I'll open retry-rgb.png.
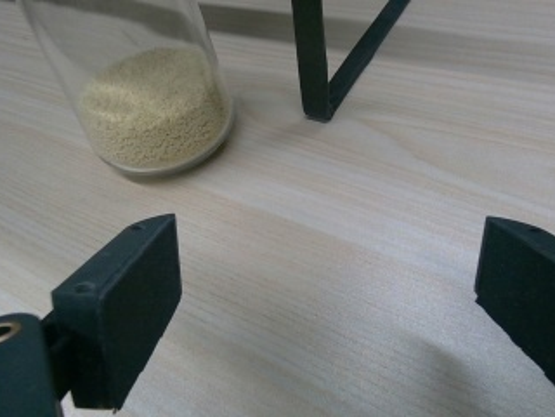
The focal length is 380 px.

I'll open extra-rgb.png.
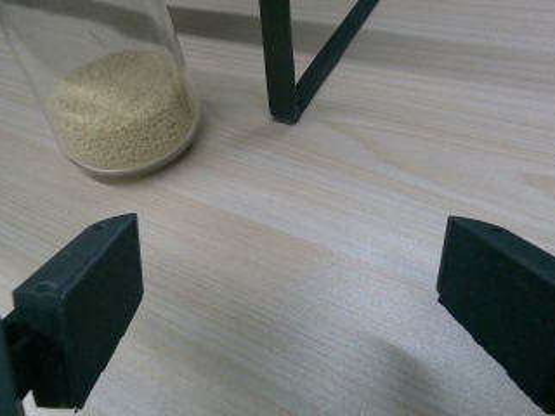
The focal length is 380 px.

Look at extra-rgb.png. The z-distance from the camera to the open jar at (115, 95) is 10 centimetres.
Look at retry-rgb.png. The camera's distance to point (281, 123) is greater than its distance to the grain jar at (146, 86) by 4 centimetres.
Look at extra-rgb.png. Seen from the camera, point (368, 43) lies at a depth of 18 centimetres.
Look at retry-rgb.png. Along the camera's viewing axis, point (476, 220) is 10 centimetres out.
